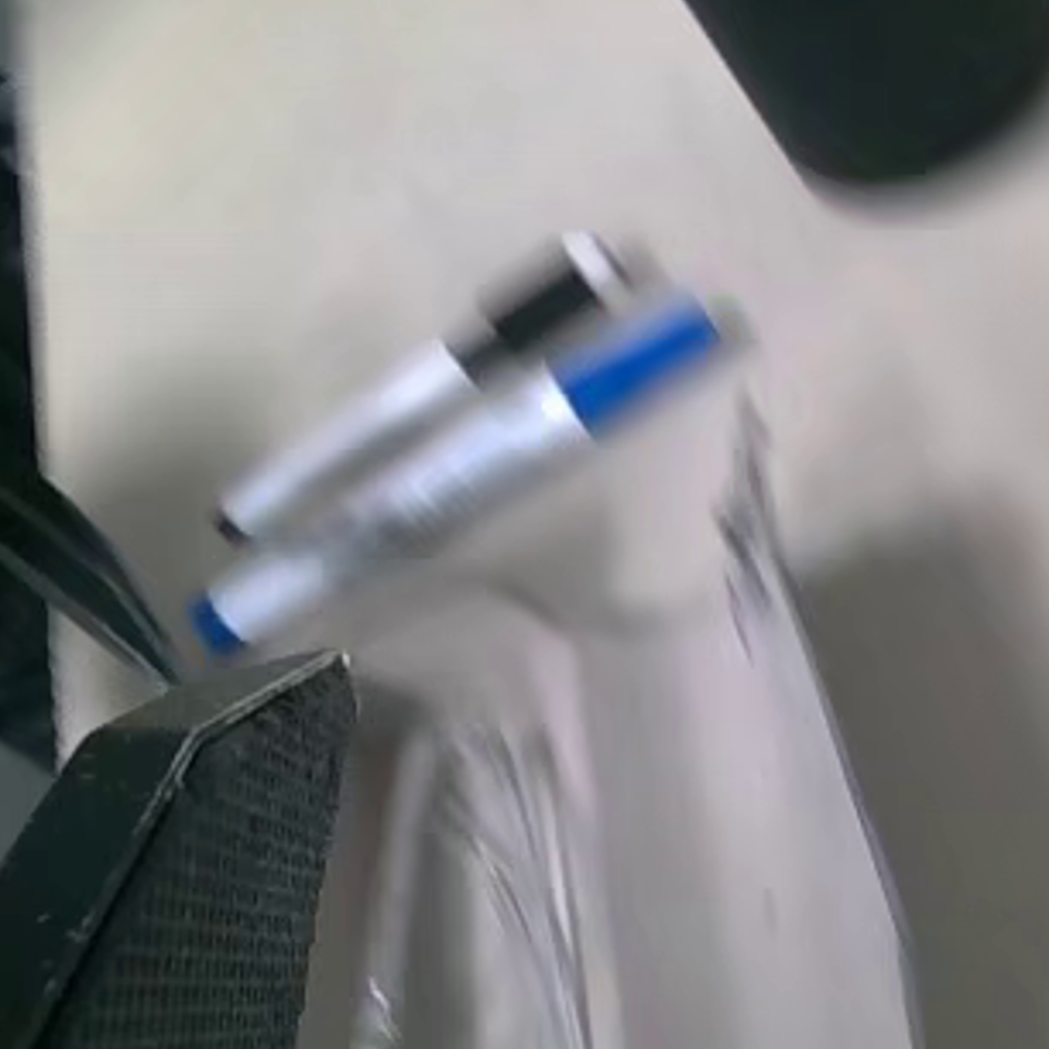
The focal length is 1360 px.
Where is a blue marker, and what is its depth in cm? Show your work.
Pixel: (557, 409)
Edge pixels: (200, 635), (711, 315)
Span in the image = √((711 - 200)² + (635 - 315)²) = 603 px
Physical span ≈ 13.2 cm
Depth = focal length · physical span / span in the image = 1360 · 13.2 / 603 = 29.8 cm
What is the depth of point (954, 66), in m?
0.248
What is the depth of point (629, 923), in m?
0.223
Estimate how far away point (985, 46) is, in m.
0.248
